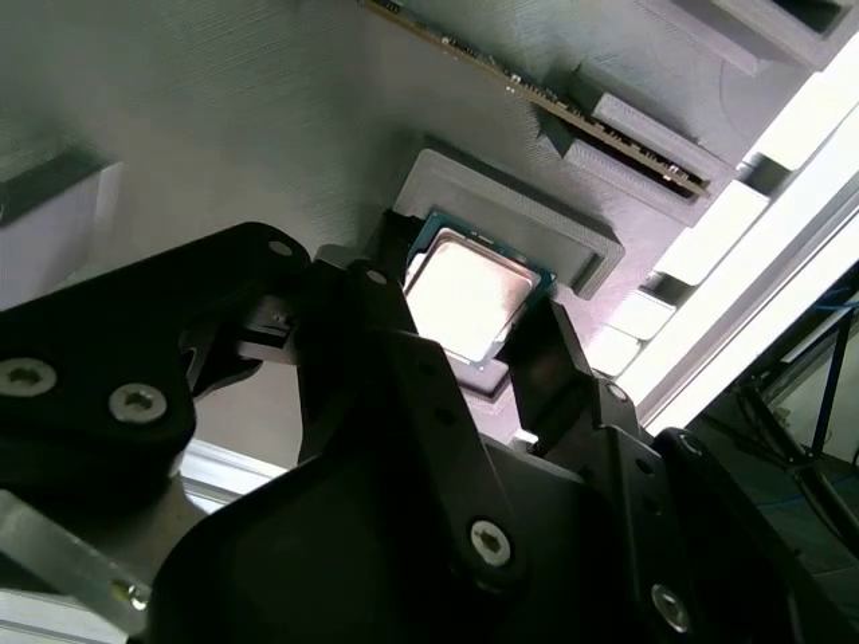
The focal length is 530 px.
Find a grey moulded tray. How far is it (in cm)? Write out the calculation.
Location: (568, 242)
Endpoints: (410, 173), (613, 268)
Span in the image = sqrt((613 - 410)**2 + (268 - 173)**2) = 224 px
Physical span ~ 5.7 cm
Depth = focal length * physical span / span in the image = 530 * 5.7 / 224 = 13.5 cm
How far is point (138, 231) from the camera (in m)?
0.15
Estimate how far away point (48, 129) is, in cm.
13.2
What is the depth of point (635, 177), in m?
0.11
